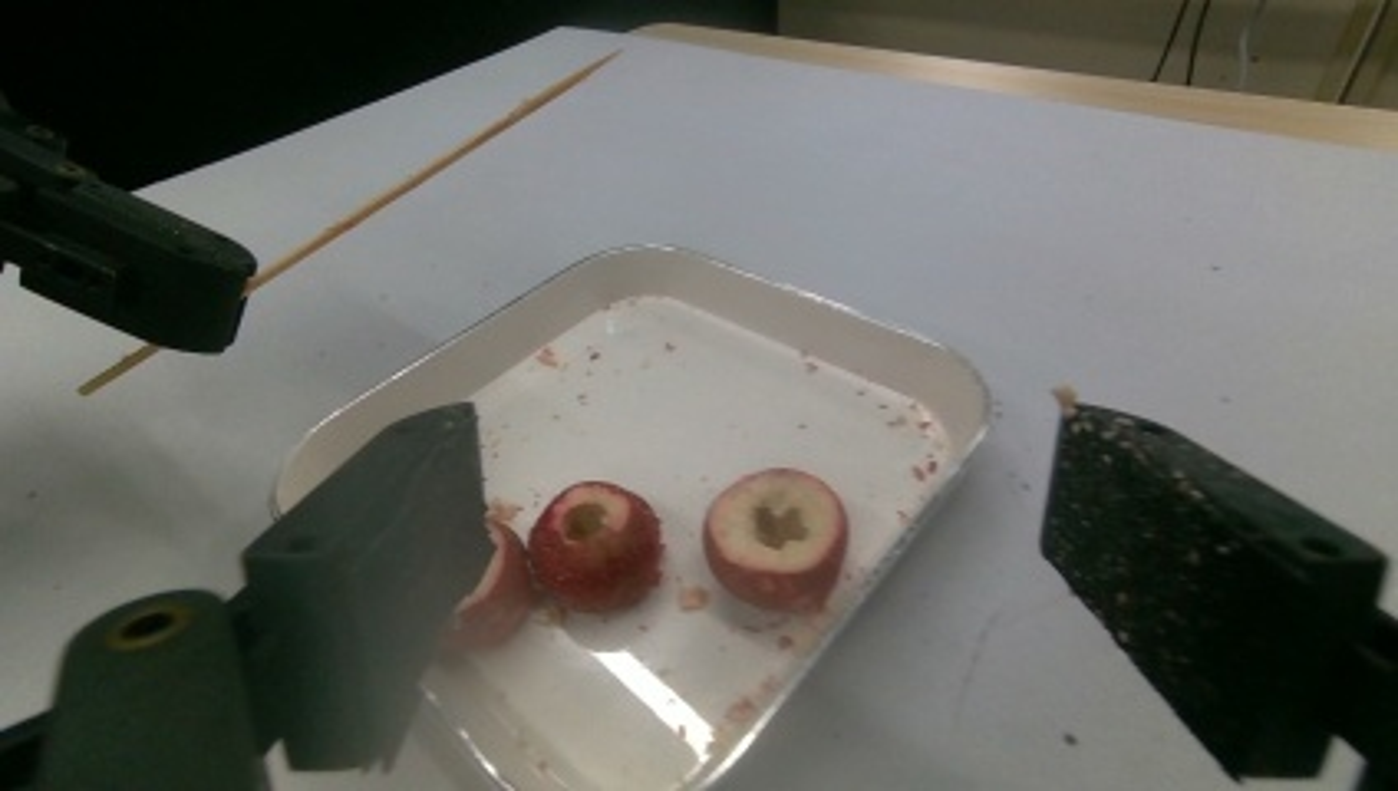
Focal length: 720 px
depth reading for the white tray @ x=667, y=374 = 226 mm
depth reading for the red fruit @ x=595, y=535 = 157 mm
the red fruit @ x=595, y=535 physical width = 30 mm
Euclidean the white tray @ x=667, y=374–the red fruit @ x=595, y=535 = 79 mm
